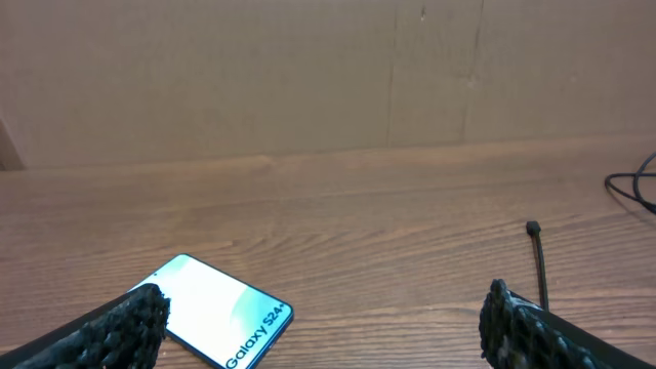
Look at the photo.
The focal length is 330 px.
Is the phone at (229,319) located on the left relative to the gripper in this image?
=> yes
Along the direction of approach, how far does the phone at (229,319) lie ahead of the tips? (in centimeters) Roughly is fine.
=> 14
